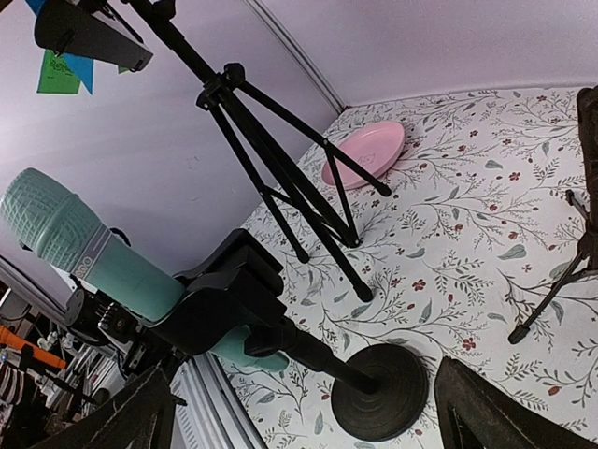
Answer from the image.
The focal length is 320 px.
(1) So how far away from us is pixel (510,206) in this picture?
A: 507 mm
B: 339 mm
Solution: B
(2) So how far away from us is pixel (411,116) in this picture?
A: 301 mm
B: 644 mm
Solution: B
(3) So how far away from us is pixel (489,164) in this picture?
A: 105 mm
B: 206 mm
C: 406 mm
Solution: C
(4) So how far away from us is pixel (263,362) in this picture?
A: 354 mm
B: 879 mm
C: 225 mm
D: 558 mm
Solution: C
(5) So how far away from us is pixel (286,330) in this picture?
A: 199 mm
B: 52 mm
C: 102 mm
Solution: A
